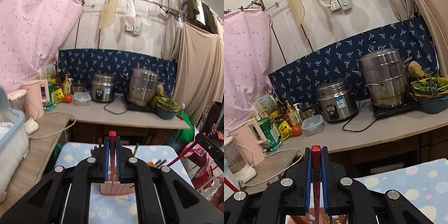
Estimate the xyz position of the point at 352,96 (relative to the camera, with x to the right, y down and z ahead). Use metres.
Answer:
(0.115, -0.106, 1.025)

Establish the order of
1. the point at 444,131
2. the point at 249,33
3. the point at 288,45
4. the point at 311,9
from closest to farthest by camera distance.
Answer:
the point at 444,131 → the point at 249,33 → the point at 311,9 → the point at 288,45

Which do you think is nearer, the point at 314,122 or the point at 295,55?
the point at 314,122

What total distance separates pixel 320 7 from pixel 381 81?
884mm

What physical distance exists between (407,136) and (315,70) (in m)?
0.874

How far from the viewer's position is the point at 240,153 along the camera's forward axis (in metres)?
0.653

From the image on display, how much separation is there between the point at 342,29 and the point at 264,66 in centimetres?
75.5

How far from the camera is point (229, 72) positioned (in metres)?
0.883

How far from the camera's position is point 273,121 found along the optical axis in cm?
106.7

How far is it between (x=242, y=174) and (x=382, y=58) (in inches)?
37.03

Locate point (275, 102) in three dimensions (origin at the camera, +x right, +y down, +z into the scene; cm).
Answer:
(-56.2, -8.7, 133.4)

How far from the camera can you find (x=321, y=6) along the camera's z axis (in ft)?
3.576

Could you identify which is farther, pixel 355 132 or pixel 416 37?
pixel 416 37

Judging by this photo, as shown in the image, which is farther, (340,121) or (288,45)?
(288,45)

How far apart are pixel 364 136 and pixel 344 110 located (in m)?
0.276

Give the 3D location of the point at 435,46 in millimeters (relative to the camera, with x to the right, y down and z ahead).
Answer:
(748, -473, 862)

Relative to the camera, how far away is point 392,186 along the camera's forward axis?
441mm

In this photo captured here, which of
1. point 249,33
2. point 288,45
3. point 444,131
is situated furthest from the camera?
point 288,45

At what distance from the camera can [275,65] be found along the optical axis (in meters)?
1.345

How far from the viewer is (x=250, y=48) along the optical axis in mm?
1012

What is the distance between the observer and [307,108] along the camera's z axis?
1.210 m

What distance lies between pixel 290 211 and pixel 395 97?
849mm

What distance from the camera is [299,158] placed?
0.769 m
